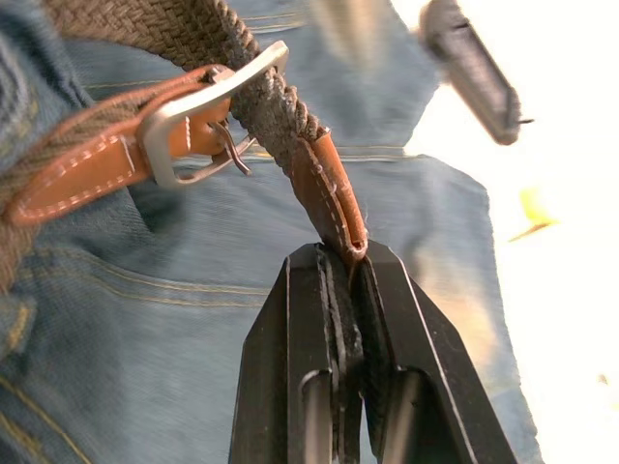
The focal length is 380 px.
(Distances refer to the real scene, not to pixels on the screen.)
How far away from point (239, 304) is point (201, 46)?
0.356 ft

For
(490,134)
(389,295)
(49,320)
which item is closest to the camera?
(389,295)

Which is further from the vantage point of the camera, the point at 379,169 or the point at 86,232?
the point at 379,169

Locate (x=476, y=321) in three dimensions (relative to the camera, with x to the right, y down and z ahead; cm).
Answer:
(14.4, 7.9, 32.4)

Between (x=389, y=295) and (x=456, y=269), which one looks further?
(x=456, y=269)

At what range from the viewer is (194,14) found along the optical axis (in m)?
0.110

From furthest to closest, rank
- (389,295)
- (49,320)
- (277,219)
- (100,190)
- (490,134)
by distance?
(490,134)
(277,219)
(49,320)
(100,190)
(389,295)

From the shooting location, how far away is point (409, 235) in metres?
0.277

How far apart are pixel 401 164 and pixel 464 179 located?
13.2 centimetres

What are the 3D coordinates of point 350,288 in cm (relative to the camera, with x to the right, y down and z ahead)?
(0.8, 1.1, 7.5)

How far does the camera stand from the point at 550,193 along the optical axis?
52.1 cm

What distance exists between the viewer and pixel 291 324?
0.063 m

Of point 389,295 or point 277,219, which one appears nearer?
point 389,295

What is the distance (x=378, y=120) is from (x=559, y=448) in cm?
38.8

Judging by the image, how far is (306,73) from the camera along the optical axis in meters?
0.256

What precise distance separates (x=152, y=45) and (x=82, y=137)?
2.08 inches

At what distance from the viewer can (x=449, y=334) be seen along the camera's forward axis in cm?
6.4

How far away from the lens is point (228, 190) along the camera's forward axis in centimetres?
18.6

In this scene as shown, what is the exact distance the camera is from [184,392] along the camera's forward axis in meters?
0.148

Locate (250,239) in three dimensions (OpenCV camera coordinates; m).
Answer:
(-0.029, 0.004, 0.188)

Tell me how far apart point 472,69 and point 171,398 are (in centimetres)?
48.7

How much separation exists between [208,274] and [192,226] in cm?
2.2

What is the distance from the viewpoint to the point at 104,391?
0.423ft
